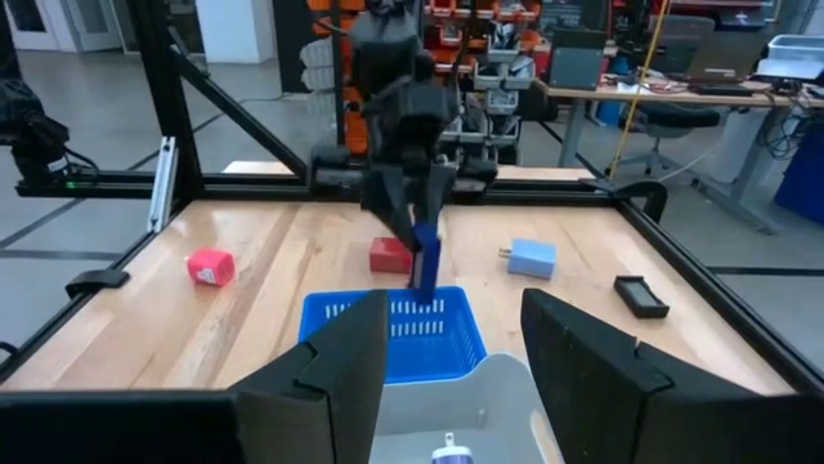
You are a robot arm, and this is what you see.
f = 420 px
Prompt: how far forward along the tool axis is the grey bin near [482, 405] relative to the finger tips
I need it in inches.
Response: 6

Prompt: Which way and how far, horizontally and vertically, to line the fingers up with the grey bin near [482, 405]? I need it in inches. Positive means right and up.
Response: +2, -7

